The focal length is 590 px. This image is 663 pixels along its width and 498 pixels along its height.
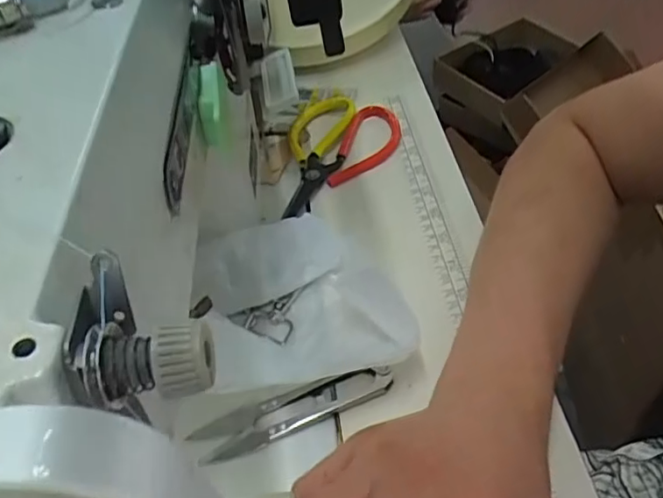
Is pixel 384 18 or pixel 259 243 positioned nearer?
pixel 259 243

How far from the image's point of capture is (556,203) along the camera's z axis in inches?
14.18

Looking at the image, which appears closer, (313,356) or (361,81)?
(313,356)

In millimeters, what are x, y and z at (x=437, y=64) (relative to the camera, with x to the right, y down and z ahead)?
(271, -471, 1509)

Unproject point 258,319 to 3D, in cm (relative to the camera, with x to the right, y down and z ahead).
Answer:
(-4.6, 4.5, 37.5)

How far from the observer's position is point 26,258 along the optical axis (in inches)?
4.83

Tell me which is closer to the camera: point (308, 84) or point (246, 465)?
point (246, 465)

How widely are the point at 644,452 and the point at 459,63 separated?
1.21 meters

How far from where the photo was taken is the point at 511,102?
126.8 cm

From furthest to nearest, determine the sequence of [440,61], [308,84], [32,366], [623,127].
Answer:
1. [440,61]
2. [308,84]
3. [623,127]
4. [32,366]

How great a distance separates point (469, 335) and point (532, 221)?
81 mm

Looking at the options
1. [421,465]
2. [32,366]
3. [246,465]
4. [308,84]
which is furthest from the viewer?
[308,84]

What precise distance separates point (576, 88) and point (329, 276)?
1.21m

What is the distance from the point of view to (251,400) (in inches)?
13.10

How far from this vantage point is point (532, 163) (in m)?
0.38

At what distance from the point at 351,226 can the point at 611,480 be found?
0.28 m

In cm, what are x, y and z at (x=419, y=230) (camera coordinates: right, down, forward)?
(6.3, -1.3, 42.0)

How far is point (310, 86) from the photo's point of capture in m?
0.56

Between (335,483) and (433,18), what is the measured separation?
1425 millimetres

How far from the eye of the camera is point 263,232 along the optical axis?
0.39 meters

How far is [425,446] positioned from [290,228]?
18.9 centimetres

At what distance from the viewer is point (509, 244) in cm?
34.4

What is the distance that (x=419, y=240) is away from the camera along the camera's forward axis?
413mm
